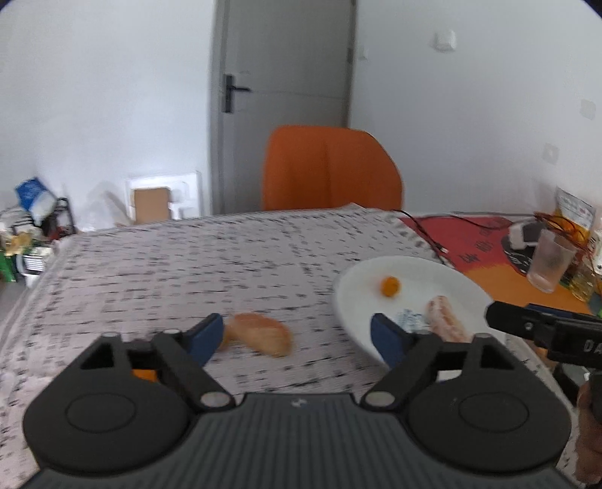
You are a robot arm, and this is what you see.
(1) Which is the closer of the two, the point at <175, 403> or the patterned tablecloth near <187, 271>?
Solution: The point at <175, 403>.
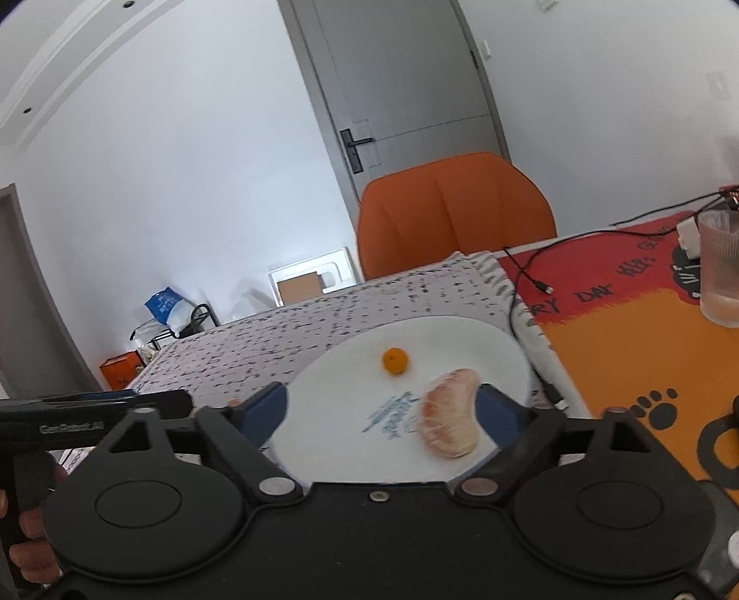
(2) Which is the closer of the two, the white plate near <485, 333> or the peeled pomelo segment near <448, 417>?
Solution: The peeled pomelo segment.
